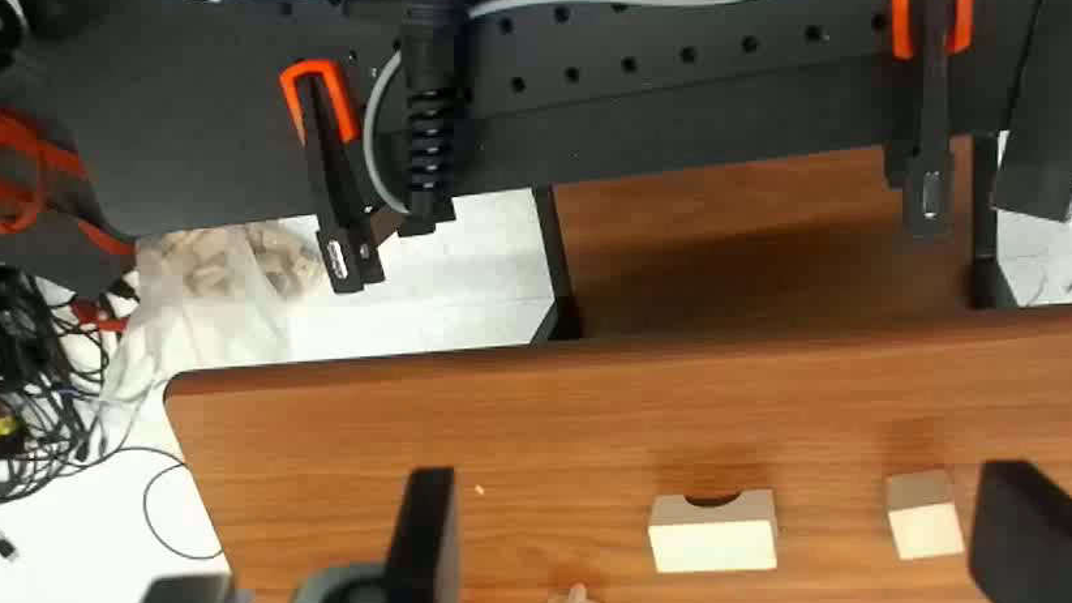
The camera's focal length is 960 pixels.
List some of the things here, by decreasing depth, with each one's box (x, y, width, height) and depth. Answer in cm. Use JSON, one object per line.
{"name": "plastic bag", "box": [104, 222, 219, 179], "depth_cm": 134.2}
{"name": "black orange clamp", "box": [279, 59, 116, 233], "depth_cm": 45.2}
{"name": "wooden cube", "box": [884, 470, 80, 90], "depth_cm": 45.2}

